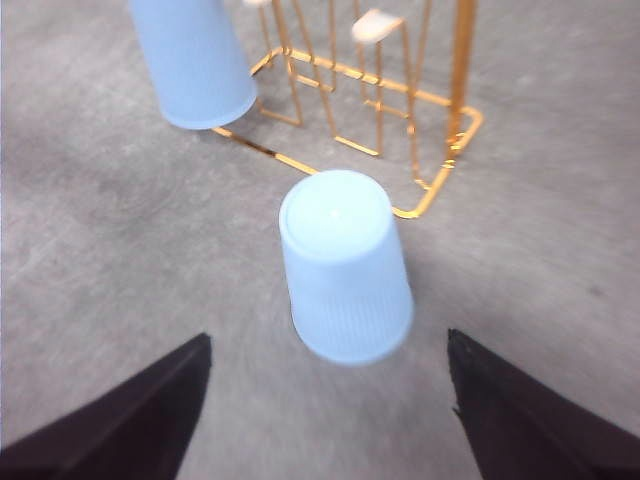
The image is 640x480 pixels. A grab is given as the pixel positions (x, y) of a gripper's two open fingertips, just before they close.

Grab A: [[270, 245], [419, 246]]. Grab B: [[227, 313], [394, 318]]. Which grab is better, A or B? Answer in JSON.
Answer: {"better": "A", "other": "slips"}

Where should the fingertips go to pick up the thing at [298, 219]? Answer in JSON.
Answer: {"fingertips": [[269, 272], [417, 247]]}

